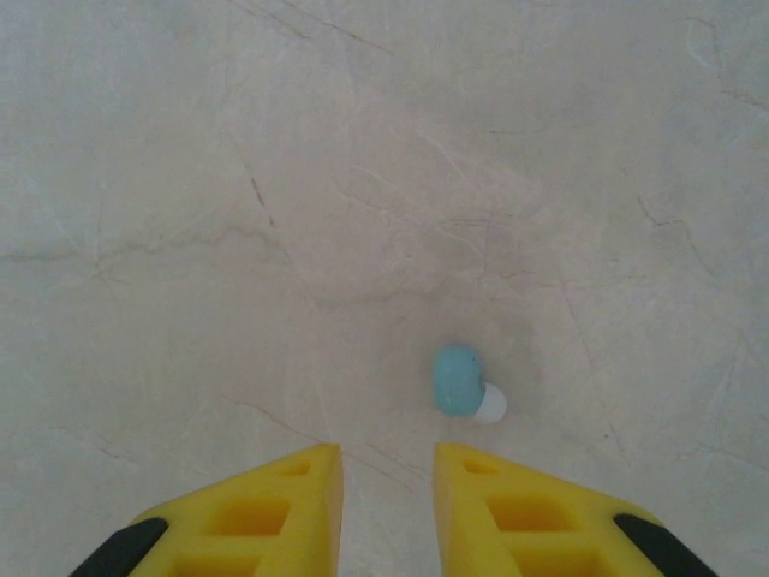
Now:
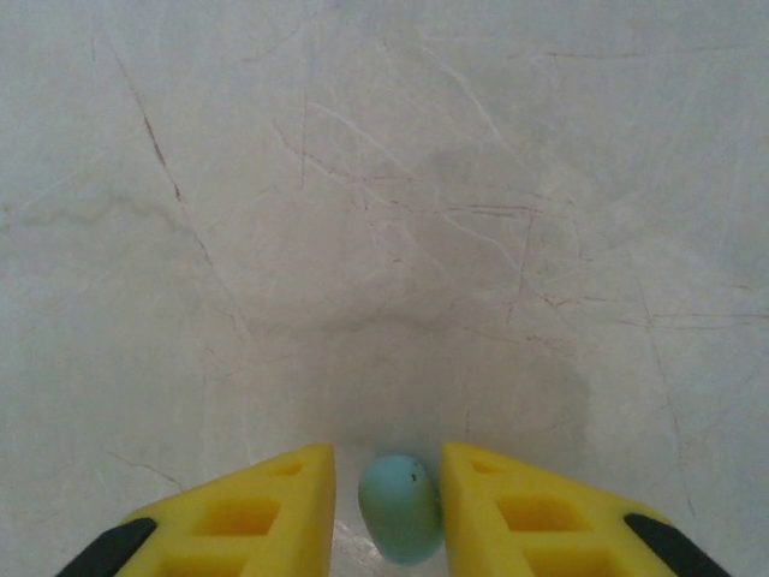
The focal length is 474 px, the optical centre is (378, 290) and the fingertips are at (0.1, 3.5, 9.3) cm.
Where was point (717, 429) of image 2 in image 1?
[611, 349]
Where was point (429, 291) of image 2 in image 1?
[429, 274]
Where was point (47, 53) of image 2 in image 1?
[191, 142]
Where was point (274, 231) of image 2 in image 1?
[332, 242]
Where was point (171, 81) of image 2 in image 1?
[268, 155]
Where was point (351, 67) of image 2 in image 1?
[377, 144]
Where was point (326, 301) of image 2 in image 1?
[365, 283]
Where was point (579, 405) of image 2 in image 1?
[525, 340]
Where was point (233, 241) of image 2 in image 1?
[307, 249]
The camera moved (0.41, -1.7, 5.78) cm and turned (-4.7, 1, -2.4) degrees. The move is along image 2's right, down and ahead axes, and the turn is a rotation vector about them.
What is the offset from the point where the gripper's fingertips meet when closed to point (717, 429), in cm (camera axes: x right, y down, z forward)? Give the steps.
Match in image 1: (611, 349)
Lens distortion: small
With the camera's turn undone = (611, 349) rotated by (4.7, -1, 2.4) degrees = (597, 319)
Parallax in x = 597 - 717 = -120 px
Pixels from centre = 597 - 378 = 219 px
Depth = (focal length · move right - pixels from centre · move ahead) / parallax = (474 · 0.41 - 219 · 5.78) / (-120) = (194.34 - 1265.82) / (-120) = -1071.48 / (-120) = 8.9 cm
Right of the camera = (x - centre x) · depth / focal length = (717 - 378) · 8.9 / 474 = 6.4 cm
Down from the camera = (y - centre y) · depth / focal length = (429 - 290) · 8.9 / 474 = 2.6 cm
Offset = (right, down, depth) - fingertips = (6.4, 2.6, 8.9) - (0.1, 3.5, 9.3) = (6.3, -0.9, -0.4) cm
Would closing now pinch that exact spot? no
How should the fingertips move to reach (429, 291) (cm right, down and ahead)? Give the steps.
Match in image 1: (429, 274)
Lens distortion: small
With the camera's turn undone = (429, 274) rotated by (4.7, -1, 2.4) degrees = (422, 237)
Parallax in y = 237 - 291 = -54 px
Pixels from centre = 237 - 290 = -53 px
Depth = (focal length · move down - pixels from centre · move ahead) / parallax = (474 · (-1.7) - (-53) · 5.78) / (-54) = (-805.8 - (-306.34)) / (-54) = -499.46 / (-54) = 9.2 cm
Right of the camera = (x - centre x) · depth / focal length = (429 - 378) · 9.2 / 474 = 1.0 cm
Down from the camera = (y - centre y) · depth / focal length = (291 - 290) · 9.2 / 474 = 0.0 cm
Offset = (right, down, depth) - fingertips = (1.0, 0.0, 9.2) - (0.1, 3.5, 9.3) = (0.9, -3.5, -0.1) cm
Would closing now pinch that exact spot? no
